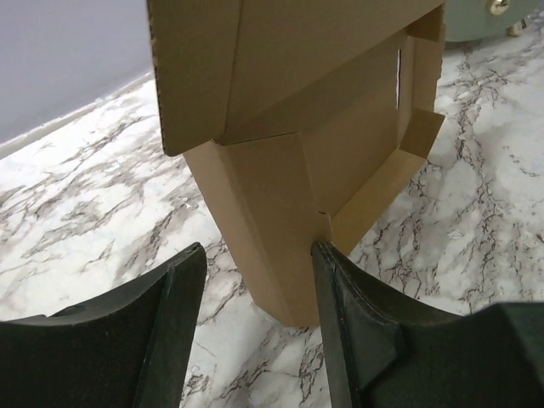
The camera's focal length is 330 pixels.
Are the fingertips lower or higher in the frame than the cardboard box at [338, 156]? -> Lower
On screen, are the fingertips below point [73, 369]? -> No
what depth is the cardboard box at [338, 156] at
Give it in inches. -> 8.8
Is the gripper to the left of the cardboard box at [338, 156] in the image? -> Yes
